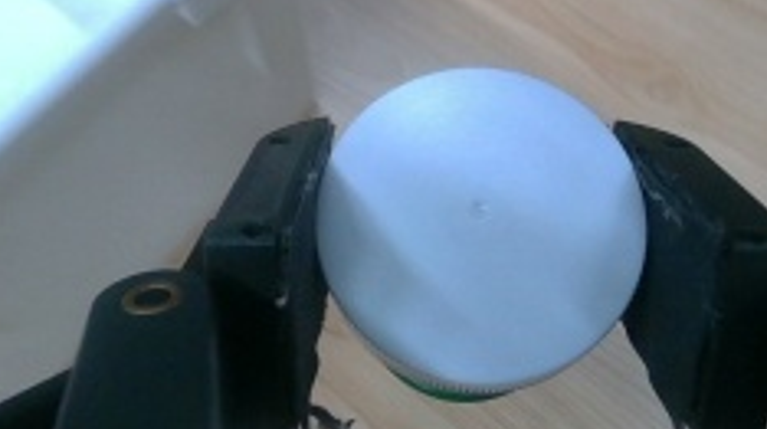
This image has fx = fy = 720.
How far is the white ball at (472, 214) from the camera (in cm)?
9.1
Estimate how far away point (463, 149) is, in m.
0.092
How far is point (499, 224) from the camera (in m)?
0.087
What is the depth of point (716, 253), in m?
0.073
